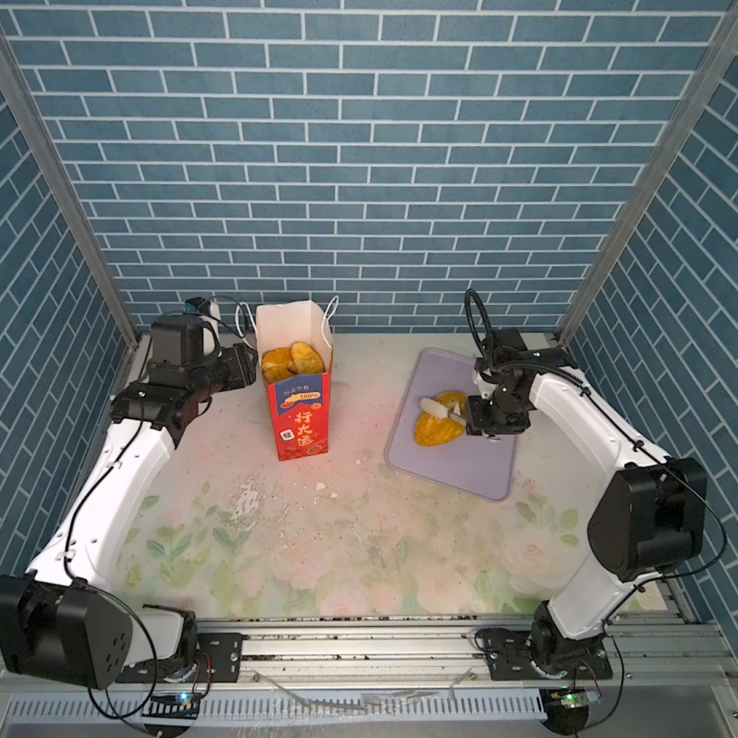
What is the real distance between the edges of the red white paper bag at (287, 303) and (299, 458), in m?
0.331
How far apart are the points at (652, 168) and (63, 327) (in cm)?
126.4
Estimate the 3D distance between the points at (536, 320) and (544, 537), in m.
0.610
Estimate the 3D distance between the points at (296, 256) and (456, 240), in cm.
38.1
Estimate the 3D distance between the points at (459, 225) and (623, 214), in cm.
35.9
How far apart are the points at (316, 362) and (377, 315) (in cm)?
33.4
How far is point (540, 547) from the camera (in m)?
0.878
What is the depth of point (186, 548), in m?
0.875
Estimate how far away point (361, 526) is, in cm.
90.3
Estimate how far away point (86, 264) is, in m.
1.071
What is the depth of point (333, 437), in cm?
104.0
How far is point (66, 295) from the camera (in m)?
0.984
